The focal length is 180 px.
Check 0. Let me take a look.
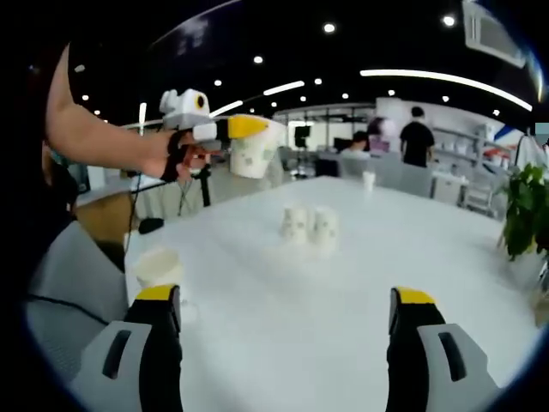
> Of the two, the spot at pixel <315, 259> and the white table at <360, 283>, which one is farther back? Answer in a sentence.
Comparing the white table at <360, 283> and the spot at pixel <315, 259>, the more distant object is the spot at pixel <315, 259>.
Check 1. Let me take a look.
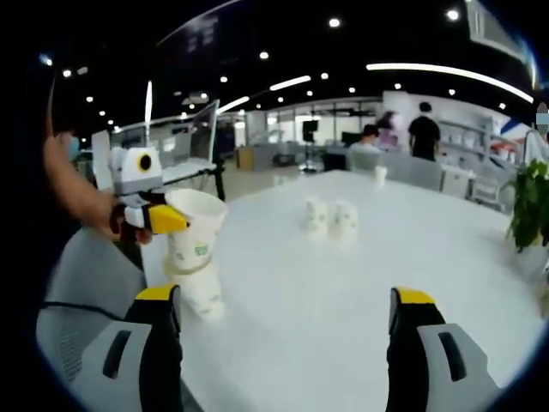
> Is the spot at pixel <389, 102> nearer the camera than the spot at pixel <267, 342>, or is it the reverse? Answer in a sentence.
From the camera's viewpoint, the closer of the spot at pixel <389, 102> and the spot at pixel <267, 342> is the spot at pixel <267, 342>.
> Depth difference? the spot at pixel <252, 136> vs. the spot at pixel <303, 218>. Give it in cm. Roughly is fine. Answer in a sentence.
The additional distance from the camera to the spot at pixel <252, 136>, beyond the spot at pixel <303, 218>, is 510 centimeters.
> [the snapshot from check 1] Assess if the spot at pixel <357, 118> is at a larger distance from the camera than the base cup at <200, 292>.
Yes
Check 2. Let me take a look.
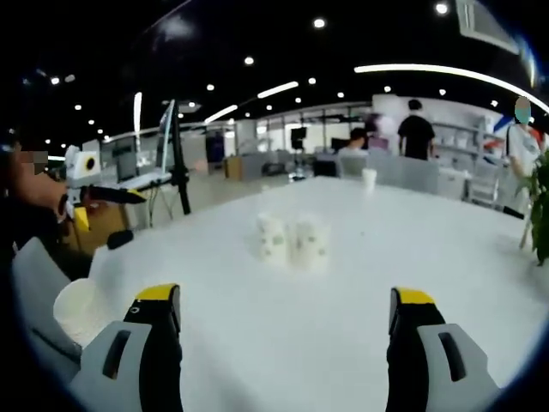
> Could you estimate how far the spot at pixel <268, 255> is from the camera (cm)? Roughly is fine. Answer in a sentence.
The camera's distance to the spot at pixel <268, 255> comes out to 31 centimeters.
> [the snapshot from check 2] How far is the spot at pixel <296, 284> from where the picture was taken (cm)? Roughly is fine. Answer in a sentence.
Seen from the camera, the spot at pixel <296, 284> lies at a depth of 26 centimeters.
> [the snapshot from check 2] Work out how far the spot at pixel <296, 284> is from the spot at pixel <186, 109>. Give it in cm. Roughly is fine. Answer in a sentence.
The straight-line distance between the spot at pixel <296, 284> and the spot at pixel <186, 109> is 618 centimeters.
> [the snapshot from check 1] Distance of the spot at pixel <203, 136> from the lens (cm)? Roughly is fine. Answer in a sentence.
The spot at pixel <203, 136> has a depth from the camera of 63 centimeters.
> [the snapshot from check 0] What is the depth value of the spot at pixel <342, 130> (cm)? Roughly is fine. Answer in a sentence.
The camera is separated from the spot at pixel <342, 130> by 522 centimeters.
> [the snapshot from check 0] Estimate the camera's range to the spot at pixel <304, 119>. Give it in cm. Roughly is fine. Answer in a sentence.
Seen from the camera, the spot at pixel <304, 119> lies at a depth of 551 centimeters.
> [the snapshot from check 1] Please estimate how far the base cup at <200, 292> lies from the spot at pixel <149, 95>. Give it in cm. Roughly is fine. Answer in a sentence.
The 3D distance between the base cup at <200, 292> and the spot at pixel <149, 95> comes to 544 centimeters.
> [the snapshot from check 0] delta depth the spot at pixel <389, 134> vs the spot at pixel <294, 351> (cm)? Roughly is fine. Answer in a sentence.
With the spot at pixel <294, 351> set to zero depth, the spot at pixel <389, 134> sits at 235 centimeters.
